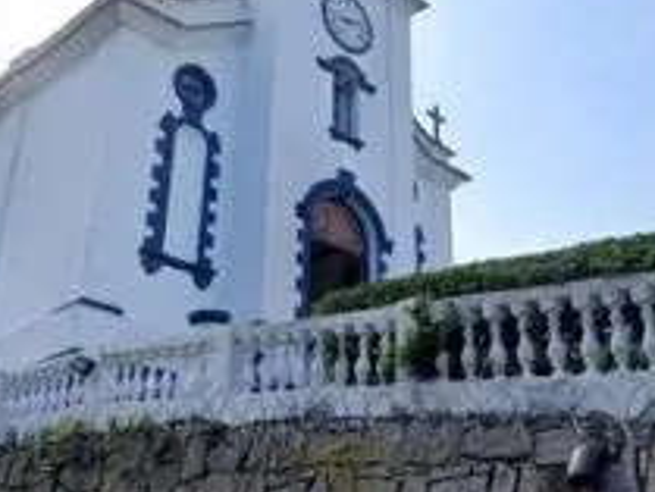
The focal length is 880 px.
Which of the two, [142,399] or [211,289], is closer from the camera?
[142,399]

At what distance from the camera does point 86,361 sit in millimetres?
8255

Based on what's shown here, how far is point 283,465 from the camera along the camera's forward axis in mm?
6005

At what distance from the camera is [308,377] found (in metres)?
6.35

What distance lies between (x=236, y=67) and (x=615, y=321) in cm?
1047

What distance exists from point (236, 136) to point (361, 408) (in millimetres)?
8486

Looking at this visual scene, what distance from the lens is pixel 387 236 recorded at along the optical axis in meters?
14.1

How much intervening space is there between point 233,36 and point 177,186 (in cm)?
281

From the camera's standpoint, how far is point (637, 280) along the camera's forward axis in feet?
14.5

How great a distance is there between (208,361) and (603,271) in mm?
3144

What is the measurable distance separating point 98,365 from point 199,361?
4.44 ft

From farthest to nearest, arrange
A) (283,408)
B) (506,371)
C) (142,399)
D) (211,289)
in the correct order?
(211,289) → (142,399) → (283,408) → (506,371)

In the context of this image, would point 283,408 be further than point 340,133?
No

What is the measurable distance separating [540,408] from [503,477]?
1.35 feet

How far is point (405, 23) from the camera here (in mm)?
15674

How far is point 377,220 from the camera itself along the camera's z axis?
1407cm

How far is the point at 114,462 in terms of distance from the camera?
7.32 meters

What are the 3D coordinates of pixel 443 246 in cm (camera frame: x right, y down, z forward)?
(222, -1, 1626)

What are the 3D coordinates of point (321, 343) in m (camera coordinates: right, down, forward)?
(0.01, 0.66, 6.32)

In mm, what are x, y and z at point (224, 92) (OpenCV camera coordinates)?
(-1452, -2342, 13770)

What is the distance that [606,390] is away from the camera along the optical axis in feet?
14.3

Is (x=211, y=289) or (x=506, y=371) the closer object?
(x=506, y=371)

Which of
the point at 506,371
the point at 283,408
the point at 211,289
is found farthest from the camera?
the point at 211,289
